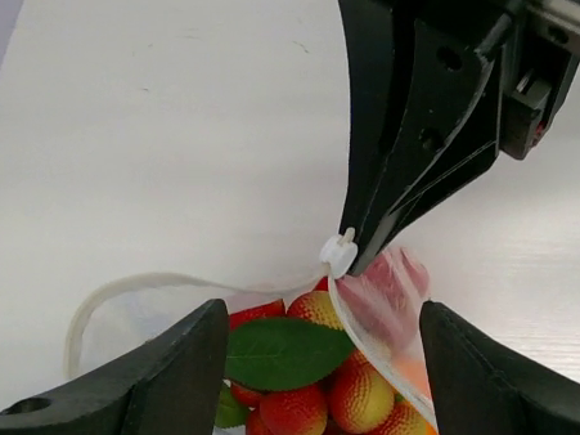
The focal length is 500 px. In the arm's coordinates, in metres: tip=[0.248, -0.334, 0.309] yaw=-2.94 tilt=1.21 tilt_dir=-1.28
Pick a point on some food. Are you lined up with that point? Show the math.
Food: at (360, 398)
Spot straight below the gripper: (360, 346)
Gap right in the image ≈ -0.013 m
Gap up in the image ≈ -0.017 m
Image right, in the arm's axes = (cos(yaw), sin(yaw)) = (cos(-2.94), sin(-2.94)) = (-0.980, -0.200)
Image up, in the arm's axes = (-sin(yaw), cos(yaw)) = (0.200, -0.980)
Move = gap right · image right + gap up · image up = -0.013 · (-0.980, -0.200) + (-0.017) · (0.200, -0.980) = (0.009, 0.019) m
Target = tip + move = (0.248, -0.334) + (0.009, 0.019) = (0.257, -0.315) m
Length of the move = √(0.009² + 0.019²) = 0.021 m
Lined up (within 0.02 m)? 0.021 ≥ 0.02, so no
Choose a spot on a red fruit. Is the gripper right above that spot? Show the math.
Red fruit: at (295, 415)
Spot straight below the gripper: (360, 346)
Gap right in the image ≈ -0.048 m
Gap up in the image ≈ -0.026 m
Image right, in the arm's axes = (cos(yaw), sin(yaw)) = (cos(-2.94), sin(-2.94)) = (-0.980, -0.200)
Image up, in the arm's axes = (-sin(yaw), cos(yaw)) = (0.200, -0.980)
Move = gap right · image right + gap up · image up = -0.048 · (-0.980, -0.200) + (-0.026) · (0.200, -0.980) = (0.042, 0.035) m
Target = tip + move = (0.248, -0.334) + (0.042, 0.035) = (0.290, -0.299) m
Length of the move = √(0.042² + 0.035²) = 0.055 m
Lined up (within 0.02 m)? 0.055 ≥ 0.02, so no
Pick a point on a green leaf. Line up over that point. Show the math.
Green leaf: at (274, 353)
Spot straight below the gripper: (360, 346)
Gap right in the image ≈ -0.053 m
Gap up in the image ≈ 0.005 m
Image right, in the arm's axes = (cos(yaw), sin(yaw)) = (cos(-2.94), sin(-2.94)) = (-0.980, -0.200)
Image up, in the arm's axes = (-sin(yaw), cos(yaw)) = (0.200, -0.980)
Move = gap right · image right + gap up · image up = -0.053 · (-0.980, -0.200) + 0.005 · (0.200, -0.980) = (0.053, 0.006) m
Target = tip + move = (0.248, -0.334) + (0.053, 0.006) = (0.301, -0.328) m
Length of the move = √(0.053² + 0.006²) = 0.053 m
Lined up to begin with (within 0.02 m)? 0.053 ≥ 0.02, so no
